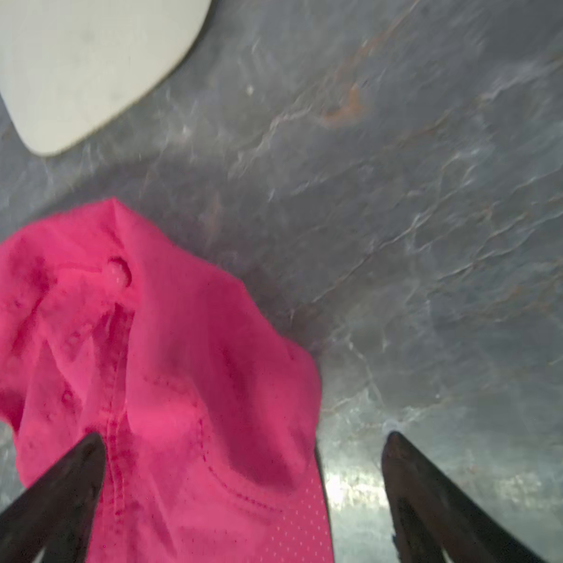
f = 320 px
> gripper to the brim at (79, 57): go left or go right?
left
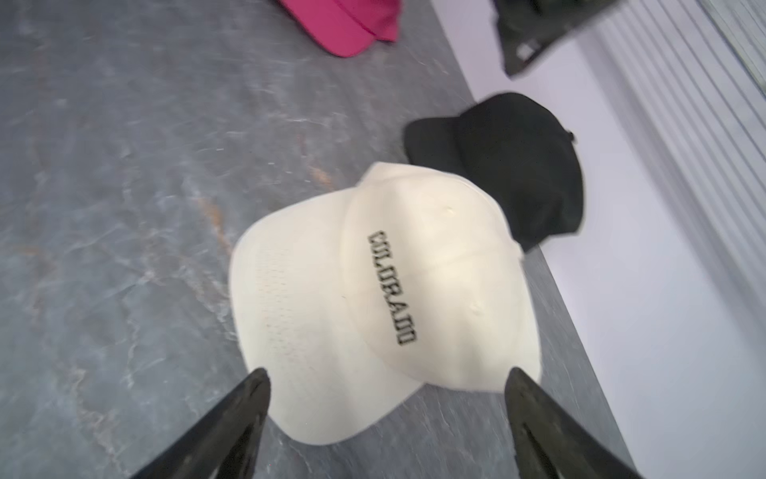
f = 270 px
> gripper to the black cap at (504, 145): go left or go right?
right
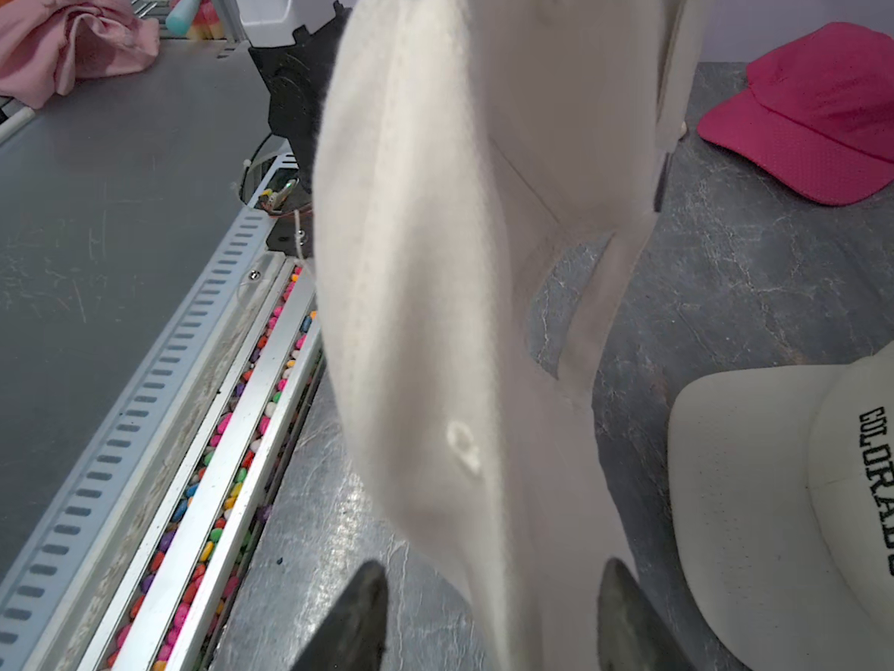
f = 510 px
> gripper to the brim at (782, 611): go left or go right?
right
